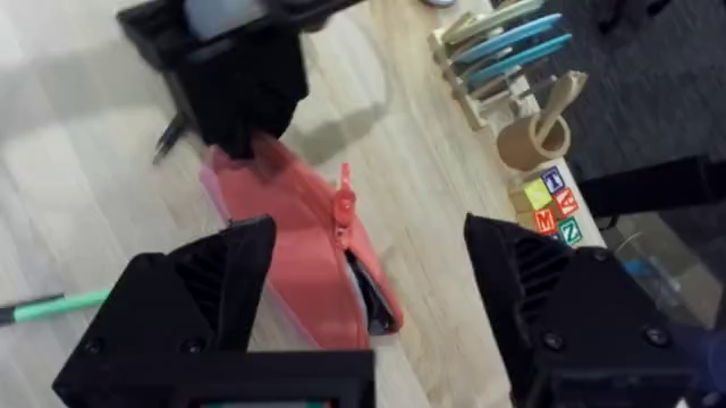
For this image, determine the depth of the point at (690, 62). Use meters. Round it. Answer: 2.09 meters
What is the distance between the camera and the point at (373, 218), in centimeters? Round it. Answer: 44 centimeters
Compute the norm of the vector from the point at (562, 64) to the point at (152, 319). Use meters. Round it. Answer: 1.97 meters
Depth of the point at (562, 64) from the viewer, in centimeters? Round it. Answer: 177 centimeters
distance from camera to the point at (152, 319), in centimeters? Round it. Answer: 12 centimeters
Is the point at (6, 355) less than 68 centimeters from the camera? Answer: yes
